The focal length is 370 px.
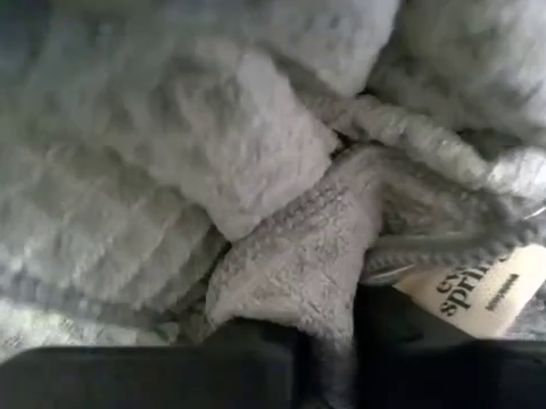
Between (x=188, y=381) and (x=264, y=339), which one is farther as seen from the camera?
(x=264, y=339)

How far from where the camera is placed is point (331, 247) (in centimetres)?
7.5

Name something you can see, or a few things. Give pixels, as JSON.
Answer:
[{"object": "pale waffle-weave towel", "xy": [255, 170]}]

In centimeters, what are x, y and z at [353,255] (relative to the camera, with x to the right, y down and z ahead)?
(1.7, 1.1, 7.6)

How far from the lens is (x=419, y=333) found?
0.061 m

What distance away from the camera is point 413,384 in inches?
2.12

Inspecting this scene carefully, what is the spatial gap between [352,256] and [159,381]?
4.9 cm

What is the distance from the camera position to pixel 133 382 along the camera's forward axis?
0.119 feet

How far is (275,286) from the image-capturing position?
0.229 feet

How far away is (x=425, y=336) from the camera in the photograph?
60 millimetres

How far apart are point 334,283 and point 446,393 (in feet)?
0.097

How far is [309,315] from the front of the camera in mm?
68

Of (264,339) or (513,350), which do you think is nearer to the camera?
(513,350)

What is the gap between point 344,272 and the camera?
7.4 centimetres

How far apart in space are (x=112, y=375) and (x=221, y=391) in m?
0.011

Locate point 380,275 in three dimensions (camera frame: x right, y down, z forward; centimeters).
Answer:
(2.6, 1.7, 8.8)
